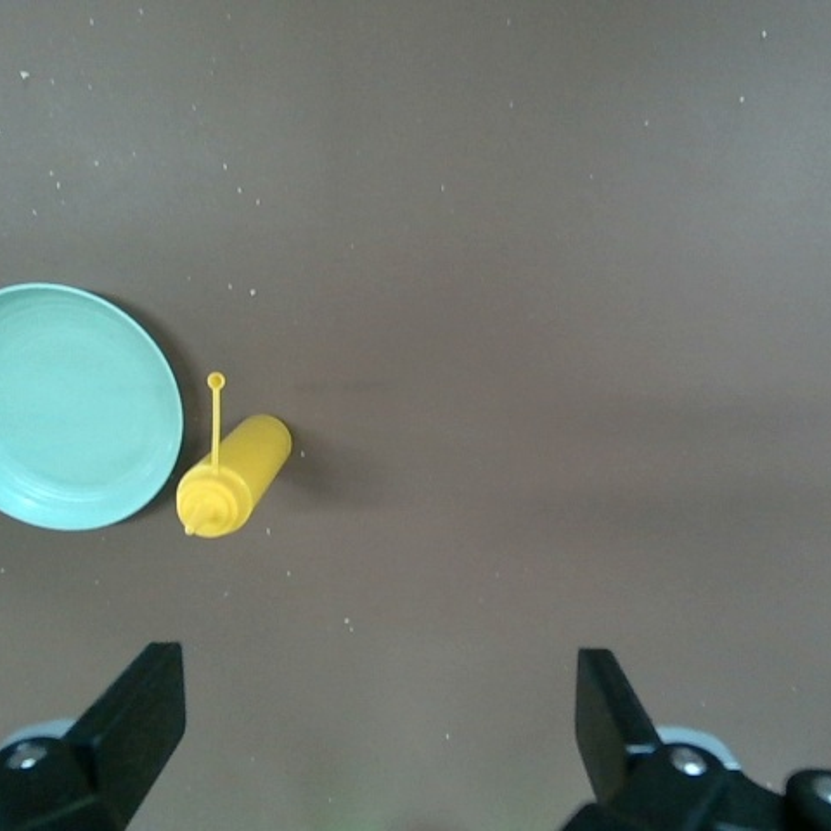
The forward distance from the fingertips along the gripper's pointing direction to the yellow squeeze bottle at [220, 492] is 24.7 cm.
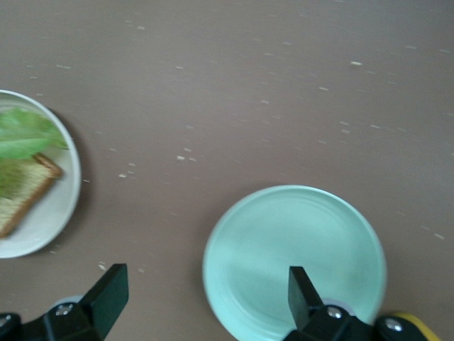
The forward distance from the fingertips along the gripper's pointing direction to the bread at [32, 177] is 16.4 cm.
